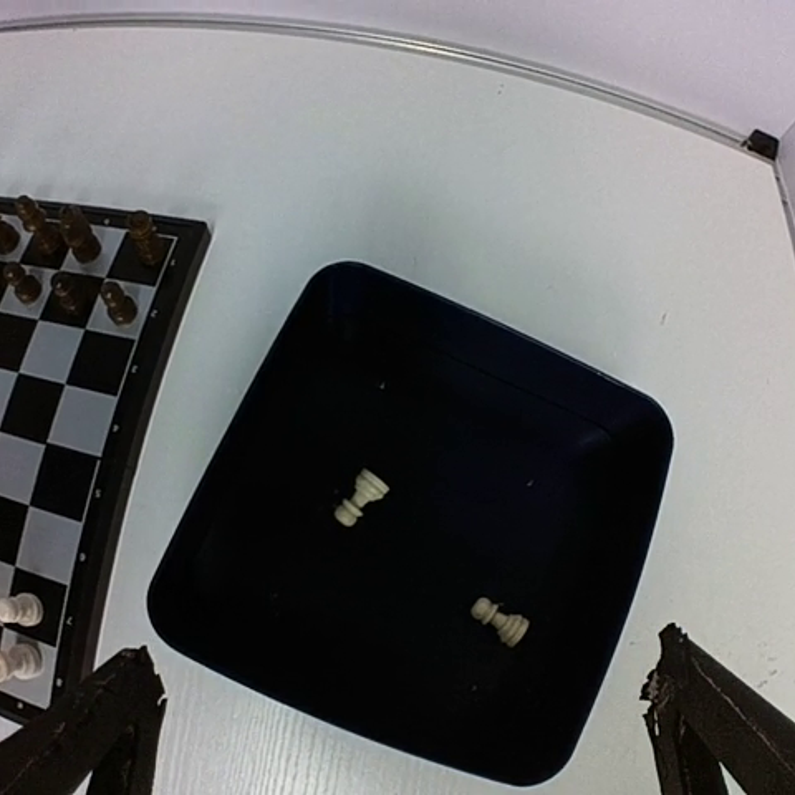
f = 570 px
<question>position of the cream-white pawn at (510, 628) wrt camera, x right, y down, z forward, units mm?</question>
<answer>(49, 108, 249)</answer>
